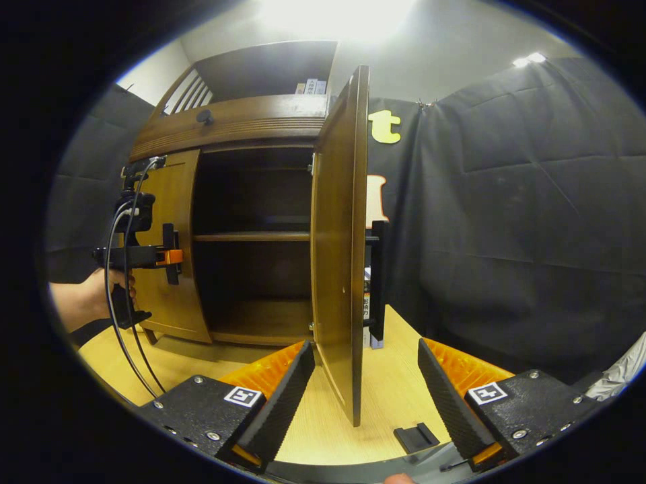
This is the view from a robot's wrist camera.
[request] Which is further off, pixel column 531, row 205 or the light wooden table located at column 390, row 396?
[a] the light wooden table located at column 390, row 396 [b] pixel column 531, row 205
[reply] [b] pixel column 531, row 205
